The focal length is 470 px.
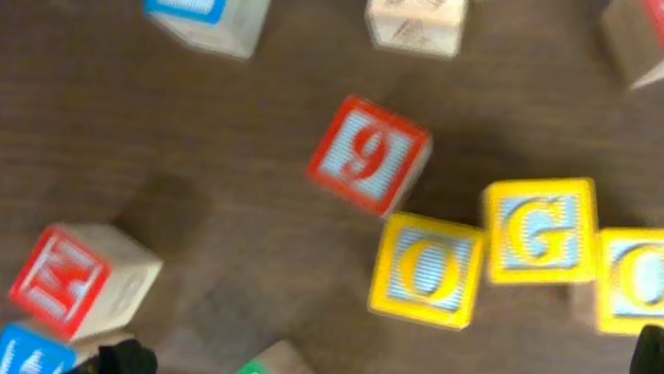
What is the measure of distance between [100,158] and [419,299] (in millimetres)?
148

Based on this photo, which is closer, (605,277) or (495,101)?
(605,277)

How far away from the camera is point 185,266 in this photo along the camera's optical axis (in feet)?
0.633

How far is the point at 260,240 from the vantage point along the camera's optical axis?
18.7cm

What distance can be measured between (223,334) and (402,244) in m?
0.086

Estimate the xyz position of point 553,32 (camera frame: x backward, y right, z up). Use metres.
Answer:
(-0.170, 0.083, 0.058)

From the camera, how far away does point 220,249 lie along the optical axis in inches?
7.50

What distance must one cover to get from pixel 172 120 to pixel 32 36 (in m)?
0.081

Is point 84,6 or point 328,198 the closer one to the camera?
point 328,198

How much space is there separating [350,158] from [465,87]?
58 mm

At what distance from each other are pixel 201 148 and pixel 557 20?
0.486ft

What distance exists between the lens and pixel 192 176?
0.646ft

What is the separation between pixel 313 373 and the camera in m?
0.175

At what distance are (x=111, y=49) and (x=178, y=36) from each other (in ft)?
0.101

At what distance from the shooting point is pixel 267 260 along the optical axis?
18.5cm

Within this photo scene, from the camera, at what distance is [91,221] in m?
0.205

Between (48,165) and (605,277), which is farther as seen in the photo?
(48,165)

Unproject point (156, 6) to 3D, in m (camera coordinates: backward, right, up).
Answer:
(-0.173, -0.061, 0.064)

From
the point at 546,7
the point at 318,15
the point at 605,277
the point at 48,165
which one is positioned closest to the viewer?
the point at 605,277

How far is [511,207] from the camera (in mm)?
137

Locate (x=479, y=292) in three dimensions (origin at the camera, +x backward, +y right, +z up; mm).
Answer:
(-165, 54, -38)

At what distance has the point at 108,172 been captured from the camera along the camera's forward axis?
0.206 metres

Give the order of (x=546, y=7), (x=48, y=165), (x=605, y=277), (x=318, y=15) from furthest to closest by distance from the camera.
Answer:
(x=48, y=165) > (x=318, y=15) > (x=546, y=7) > (x=605, y=277)
